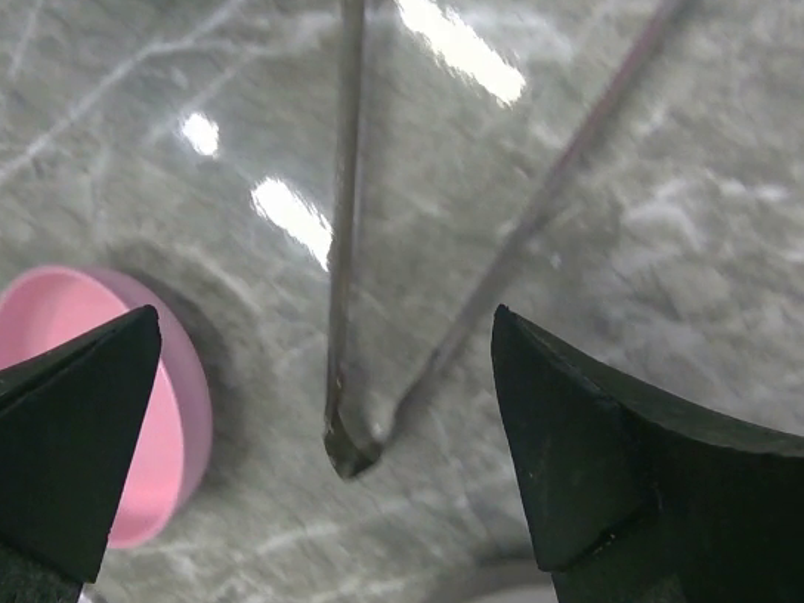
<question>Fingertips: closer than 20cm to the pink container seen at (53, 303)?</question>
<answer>yes</answer>
